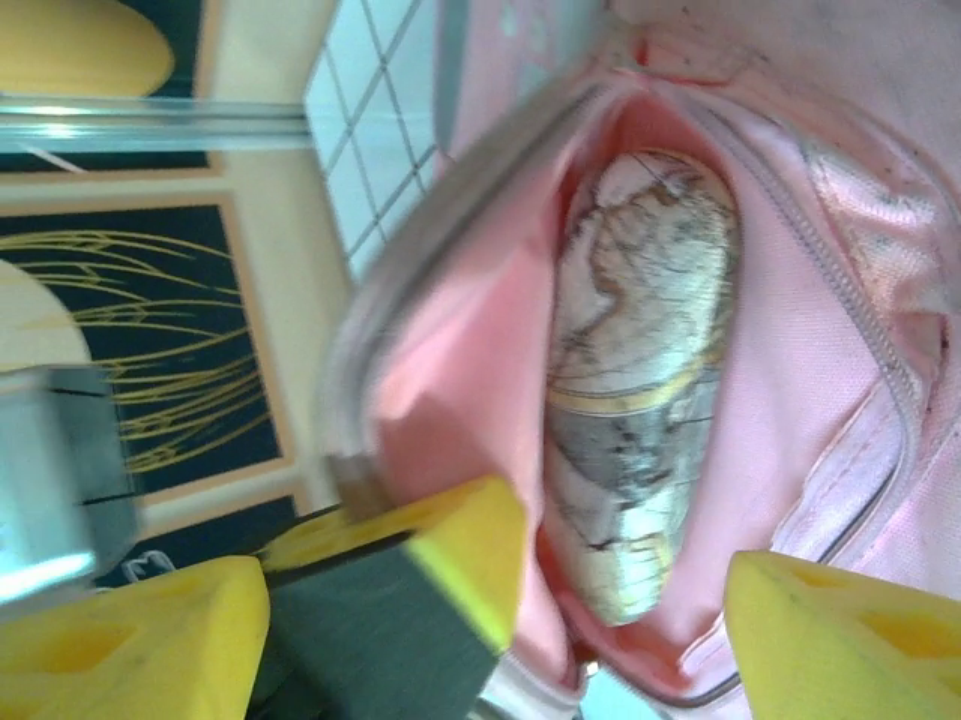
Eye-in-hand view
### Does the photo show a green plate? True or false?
false

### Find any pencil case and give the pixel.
x=646, y=390

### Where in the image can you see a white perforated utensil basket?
I don't see the white perforated utensil basket anywhere in the frame.

